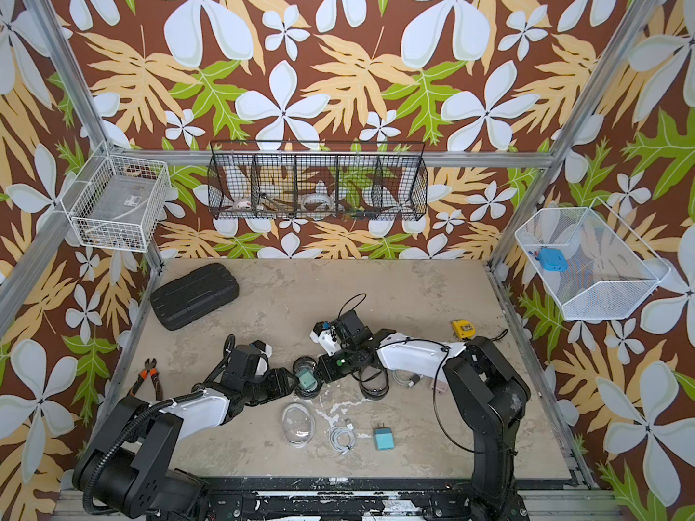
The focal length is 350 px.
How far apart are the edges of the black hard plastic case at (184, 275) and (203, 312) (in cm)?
14.4
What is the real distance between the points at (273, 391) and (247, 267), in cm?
53.8
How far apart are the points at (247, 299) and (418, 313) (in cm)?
54.3
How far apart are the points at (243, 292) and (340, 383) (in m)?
0.438
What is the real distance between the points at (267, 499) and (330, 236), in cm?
78.8
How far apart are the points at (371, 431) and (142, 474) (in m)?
0.576
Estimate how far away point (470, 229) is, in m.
1.173
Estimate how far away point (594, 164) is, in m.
0.838
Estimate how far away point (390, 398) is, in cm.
92.3
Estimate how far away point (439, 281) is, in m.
1.191
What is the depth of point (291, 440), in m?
0.851
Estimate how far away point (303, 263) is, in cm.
124.1
